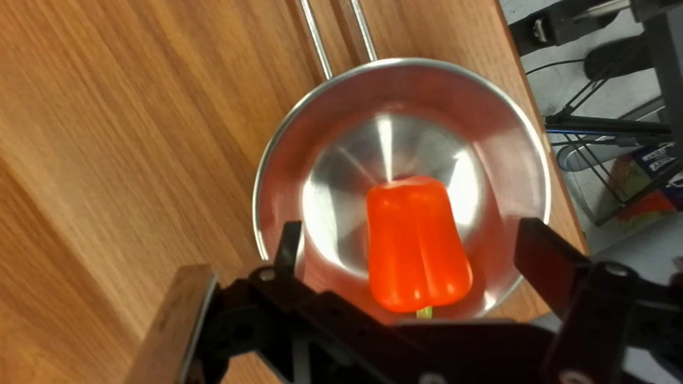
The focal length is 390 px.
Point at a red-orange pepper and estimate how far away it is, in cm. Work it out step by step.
Location: (420, 271)
Opposite edges: (398, 180), (427, 306)
Apparent span = √((427 − 398)² + (306 − 180)²) = 129 px
True span ≈ 5.7 cm
Depth = focal length × true span ÷ apparent span = 390 × 5.7 ÷ 129 = 17.2 cm
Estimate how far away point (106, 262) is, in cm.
21.6
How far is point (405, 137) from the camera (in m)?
0.197
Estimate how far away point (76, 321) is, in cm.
22.3
